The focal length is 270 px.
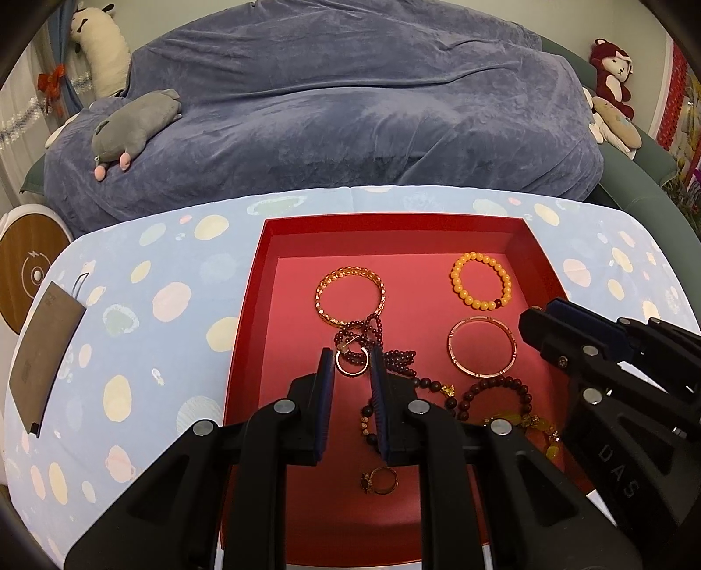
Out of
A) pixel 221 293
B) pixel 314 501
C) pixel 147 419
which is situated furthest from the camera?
pixel 221 293

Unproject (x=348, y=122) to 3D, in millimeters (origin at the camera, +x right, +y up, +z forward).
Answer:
(-7, 430, 627)

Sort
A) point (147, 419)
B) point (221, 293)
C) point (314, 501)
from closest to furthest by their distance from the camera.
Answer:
point (314, 501) → point (147, 419) → point (221, 293)

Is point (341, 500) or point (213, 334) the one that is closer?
point (341, 500)

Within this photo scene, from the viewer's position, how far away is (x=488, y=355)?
0.190 m

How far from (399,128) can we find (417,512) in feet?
2.522

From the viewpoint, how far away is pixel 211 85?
2.599 feet

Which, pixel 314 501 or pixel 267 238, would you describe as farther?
pixel 267 238

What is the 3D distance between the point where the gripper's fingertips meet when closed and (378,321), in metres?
0.069

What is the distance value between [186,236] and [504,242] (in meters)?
0.358

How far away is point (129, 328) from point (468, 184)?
87.4 cm

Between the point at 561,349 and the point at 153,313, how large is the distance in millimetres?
315

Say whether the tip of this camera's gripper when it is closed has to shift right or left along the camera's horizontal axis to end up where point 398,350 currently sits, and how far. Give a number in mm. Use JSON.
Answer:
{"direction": "right", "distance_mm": 36}

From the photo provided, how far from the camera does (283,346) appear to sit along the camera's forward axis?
19.9 cm

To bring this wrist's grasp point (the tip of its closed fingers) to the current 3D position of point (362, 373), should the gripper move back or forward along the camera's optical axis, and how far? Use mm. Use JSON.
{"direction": "forward", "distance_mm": 55}

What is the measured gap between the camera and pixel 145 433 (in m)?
0.147

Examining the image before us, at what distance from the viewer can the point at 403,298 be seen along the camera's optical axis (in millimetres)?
224

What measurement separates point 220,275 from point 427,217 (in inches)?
7.97

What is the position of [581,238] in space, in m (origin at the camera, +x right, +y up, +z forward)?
(0.330, 0.067, 0.277)

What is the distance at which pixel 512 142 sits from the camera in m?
0.649

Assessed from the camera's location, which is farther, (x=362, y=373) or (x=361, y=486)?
(x=362, y=373)

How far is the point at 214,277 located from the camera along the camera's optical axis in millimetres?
243

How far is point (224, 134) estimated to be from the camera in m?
0.628

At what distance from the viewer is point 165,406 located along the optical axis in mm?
164

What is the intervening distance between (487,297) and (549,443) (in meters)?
0.142

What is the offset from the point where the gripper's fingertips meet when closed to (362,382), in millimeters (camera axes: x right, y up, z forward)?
(8, -34, 52)

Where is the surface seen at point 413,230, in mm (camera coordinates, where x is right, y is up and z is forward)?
(55, 48, 231)
